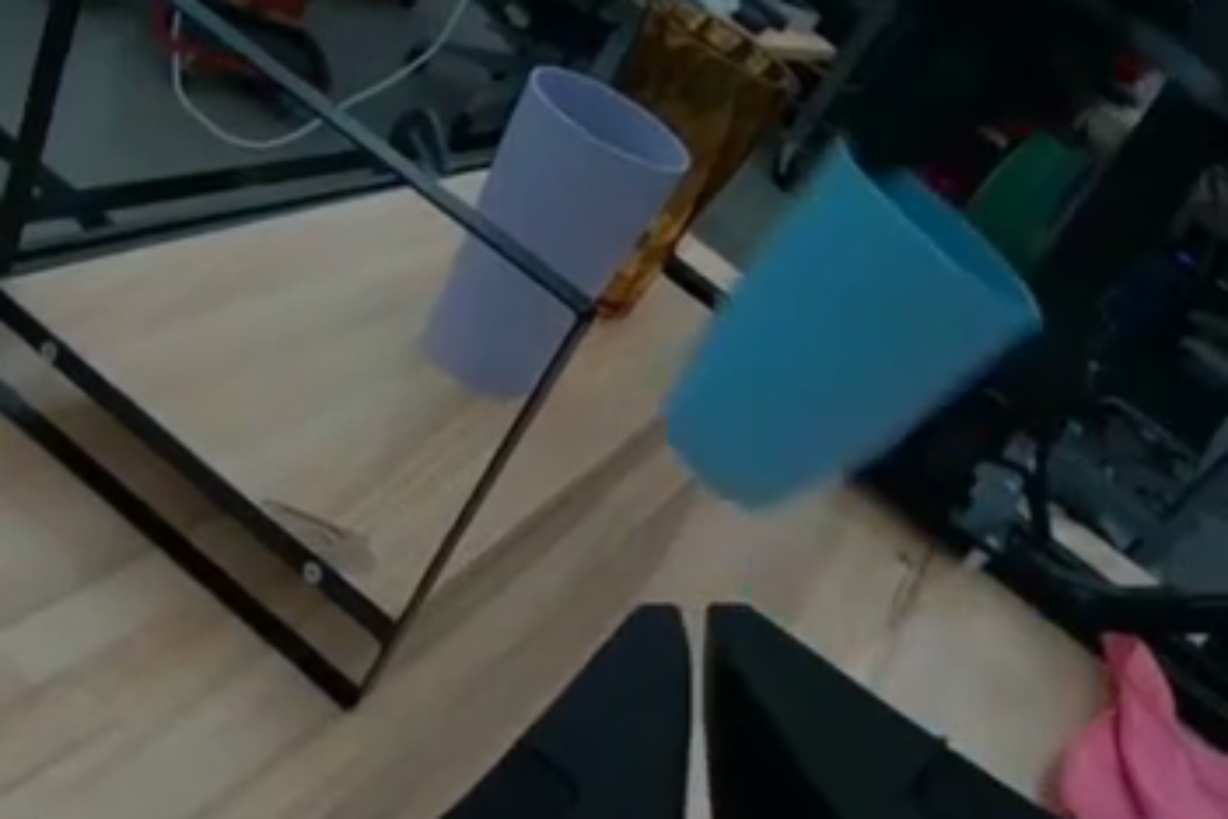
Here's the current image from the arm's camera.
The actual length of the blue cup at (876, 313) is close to 5 in.
